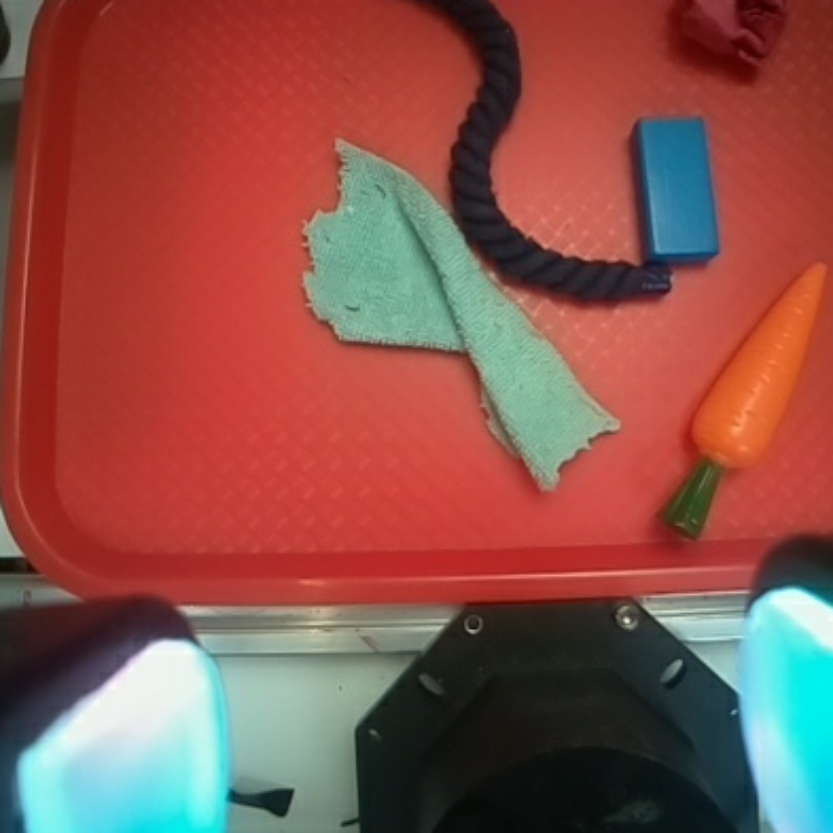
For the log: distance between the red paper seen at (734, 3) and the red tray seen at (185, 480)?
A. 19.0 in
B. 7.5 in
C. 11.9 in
C.
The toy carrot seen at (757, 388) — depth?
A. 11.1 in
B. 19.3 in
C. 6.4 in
A.
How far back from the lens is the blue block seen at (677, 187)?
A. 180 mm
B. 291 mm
B.
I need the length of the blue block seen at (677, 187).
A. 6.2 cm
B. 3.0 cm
A.
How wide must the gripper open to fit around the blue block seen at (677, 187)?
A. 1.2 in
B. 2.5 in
A.
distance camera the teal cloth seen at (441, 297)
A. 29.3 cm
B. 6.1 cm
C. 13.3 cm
A.
